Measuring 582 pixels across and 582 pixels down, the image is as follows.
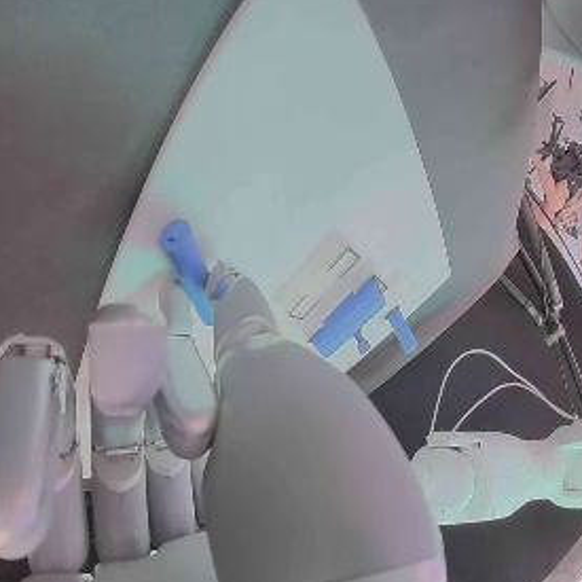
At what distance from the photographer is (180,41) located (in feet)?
0.246

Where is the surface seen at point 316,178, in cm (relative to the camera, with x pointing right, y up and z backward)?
(1.3, 4.5, -14.3)

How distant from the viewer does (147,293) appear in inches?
5.02

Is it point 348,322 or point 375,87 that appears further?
point 348,322

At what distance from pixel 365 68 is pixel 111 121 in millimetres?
104

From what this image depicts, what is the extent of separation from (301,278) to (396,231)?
9.0 centimetres

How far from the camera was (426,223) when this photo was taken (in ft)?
0.789

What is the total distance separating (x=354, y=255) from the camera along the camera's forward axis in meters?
0.188

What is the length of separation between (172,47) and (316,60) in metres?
0.054

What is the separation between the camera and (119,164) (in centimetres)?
8.8

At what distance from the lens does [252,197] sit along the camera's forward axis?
129 mm

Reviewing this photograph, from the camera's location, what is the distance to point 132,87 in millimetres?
75

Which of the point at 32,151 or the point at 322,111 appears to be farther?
the point at 322,111

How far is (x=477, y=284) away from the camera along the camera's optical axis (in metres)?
0.556

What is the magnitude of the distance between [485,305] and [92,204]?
34.11 inches

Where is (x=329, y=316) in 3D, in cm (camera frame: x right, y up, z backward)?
(2.9, -1.5, -21.8)

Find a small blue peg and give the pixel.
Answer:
(185,261)

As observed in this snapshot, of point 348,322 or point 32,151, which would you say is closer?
point 32,151
